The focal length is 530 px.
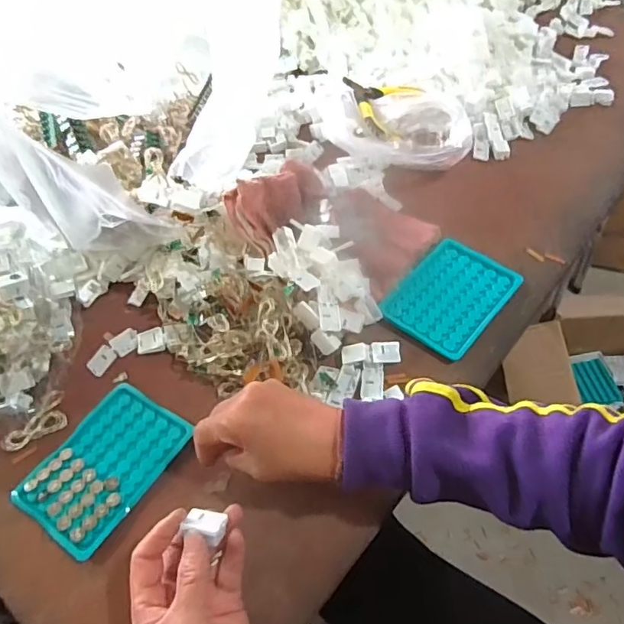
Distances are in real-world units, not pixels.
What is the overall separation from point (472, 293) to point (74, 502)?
412 millimetres

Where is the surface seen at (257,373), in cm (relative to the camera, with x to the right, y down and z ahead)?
(-4.9, 5.6, 48.4)

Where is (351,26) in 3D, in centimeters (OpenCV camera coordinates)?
(6.4, -46.4, 87.0)

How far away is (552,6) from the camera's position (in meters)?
0.94

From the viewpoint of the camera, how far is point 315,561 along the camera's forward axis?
0.40 meters

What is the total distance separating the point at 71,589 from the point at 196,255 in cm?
29.6

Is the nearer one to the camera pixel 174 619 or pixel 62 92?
pixel 174 619

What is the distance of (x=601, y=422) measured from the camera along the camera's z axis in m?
0.34

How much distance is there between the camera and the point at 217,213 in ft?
1.83

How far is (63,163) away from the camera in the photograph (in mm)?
440

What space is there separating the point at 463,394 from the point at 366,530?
13.4cm

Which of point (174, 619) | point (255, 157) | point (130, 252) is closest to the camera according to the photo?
point (174, 619)

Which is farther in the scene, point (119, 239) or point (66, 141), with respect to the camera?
point (66, 141)

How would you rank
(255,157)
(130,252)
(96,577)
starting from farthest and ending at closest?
(255,157) → (130,252) → (96,577)

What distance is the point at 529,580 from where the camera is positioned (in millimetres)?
1031

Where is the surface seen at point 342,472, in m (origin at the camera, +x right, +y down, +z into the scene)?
(0.020, 0.106, 0.349)

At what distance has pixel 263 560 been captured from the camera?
15.54 inches

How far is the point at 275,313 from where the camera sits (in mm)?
495

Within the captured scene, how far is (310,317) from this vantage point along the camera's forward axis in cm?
49.7

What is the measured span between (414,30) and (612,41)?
12.66 inches

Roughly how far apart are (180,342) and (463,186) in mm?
402

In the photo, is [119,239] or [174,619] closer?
[174,619]

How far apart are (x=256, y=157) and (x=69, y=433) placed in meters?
0.42
